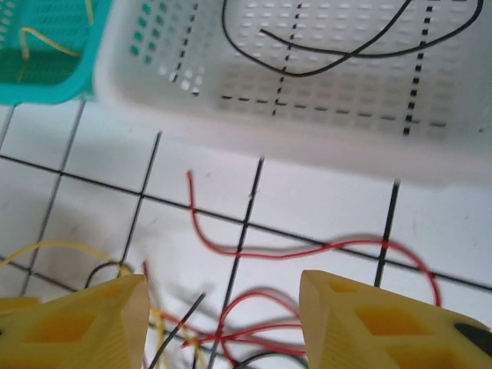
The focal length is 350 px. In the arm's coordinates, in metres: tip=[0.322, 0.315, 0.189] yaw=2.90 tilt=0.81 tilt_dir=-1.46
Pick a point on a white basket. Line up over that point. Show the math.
White basket: at (329, 137)
Going straight down, the gripper lands at: (302, 273)
Error right in the picture ≈ 0.030 m
Error up in the picture ≈ 0.064 m
Picture right, in the arm's axes = (cos(yaw), sin(yaw)) = (cos(2.90), sin(2.90)) = (-0.971, 0.239)
Picture up, in the arm's axes = (-sin(yaw), cos(yaw)) = (-0.239, -0.971)
Move = error right × picture right + error up × picture up = 0.030 × (-0.971, 0.239) + 0.064 × (-0.239, -0.971) = (-0.044, -0.055) m
Goal = tip + move = (0.322, 0.315) + (-0.044, -0.055) = (0.278, 0.260) m
Length of the move = √((-0.044)² + (-0.055)²) = 0.070 m
Lined up to begin with (within 0.02 m)? 0.070 ≥ 0.02, so no
